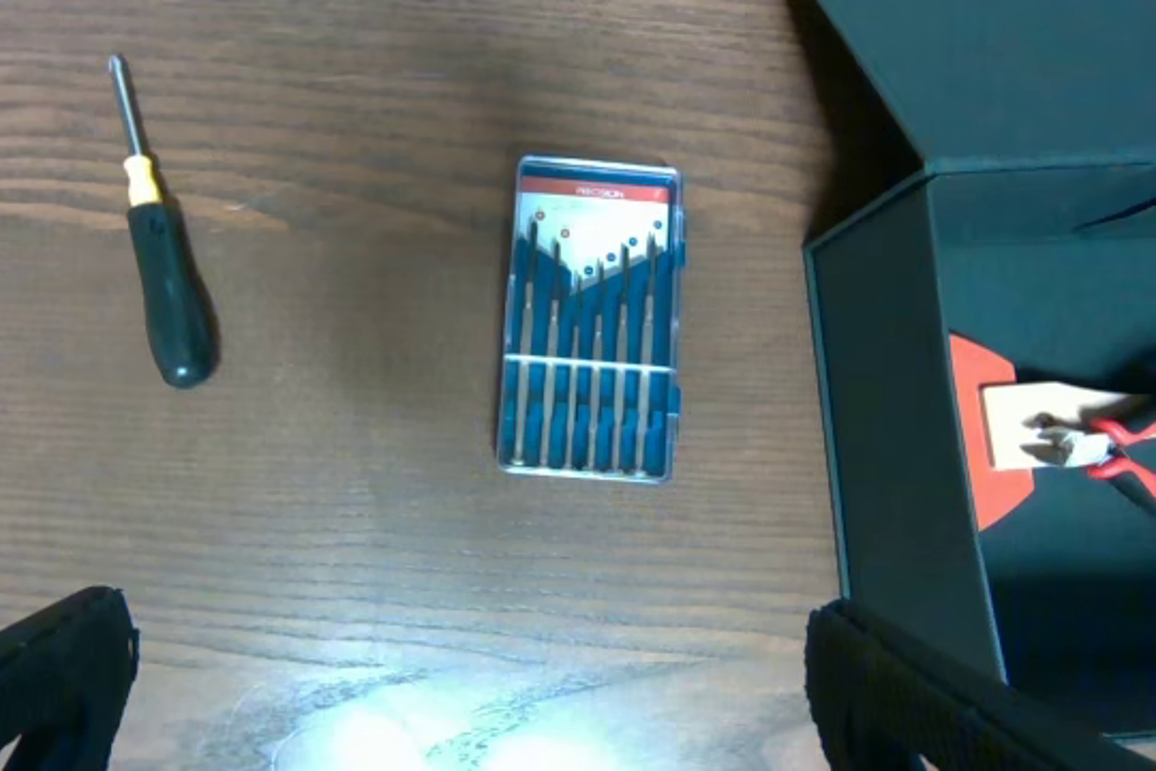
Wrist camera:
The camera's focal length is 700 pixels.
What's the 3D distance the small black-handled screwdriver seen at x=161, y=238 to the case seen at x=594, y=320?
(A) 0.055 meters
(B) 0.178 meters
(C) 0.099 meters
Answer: (B) 0.178 meters
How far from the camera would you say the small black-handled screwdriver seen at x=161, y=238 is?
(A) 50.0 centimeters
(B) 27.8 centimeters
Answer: (B) 27.8 centimeters
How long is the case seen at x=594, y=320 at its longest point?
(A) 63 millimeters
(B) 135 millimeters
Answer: (B) 135 millimeters
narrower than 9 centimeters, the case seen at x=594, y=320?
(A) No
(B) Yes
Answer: (B) Yes
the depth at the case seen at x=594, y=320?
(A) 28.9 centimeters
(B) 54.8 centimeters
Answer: (A) 28.9 centimeters
